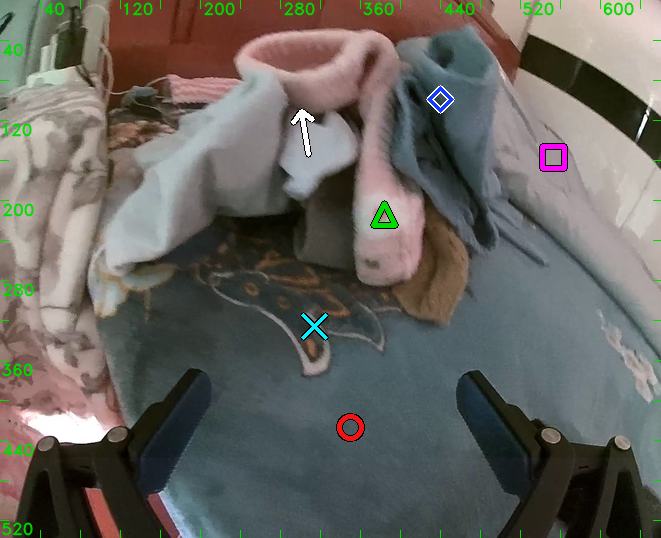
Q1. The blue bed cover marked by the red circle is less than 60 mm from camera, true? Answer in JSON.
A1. {"value": false}

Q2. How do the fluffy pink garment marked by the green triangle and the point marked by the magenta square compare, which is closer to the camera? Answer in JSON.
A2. {"value": "fluffy pink garment marked by the green triangle"}

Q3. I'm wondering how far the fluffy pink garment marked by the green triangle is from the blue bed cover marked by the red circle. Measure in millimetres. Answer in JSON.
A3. {"value_mm": 116}

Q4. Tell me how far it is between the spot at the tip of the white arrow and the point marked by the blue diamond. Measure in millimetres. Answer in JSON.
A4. {"value_mm": 87}

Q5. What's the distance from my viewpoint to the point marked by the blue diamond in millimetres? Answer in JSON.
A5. {"value_mm": 154}

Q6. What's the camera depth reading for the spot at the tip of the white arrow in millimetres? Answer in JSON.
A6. {"value_mm": 166}

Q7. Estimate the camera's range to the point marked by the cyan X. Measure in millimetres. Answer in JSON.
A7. {"value_mm": 169}

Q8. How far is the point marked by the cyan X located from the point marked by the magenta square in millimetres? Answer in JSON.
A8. {"value_mm": 1027}

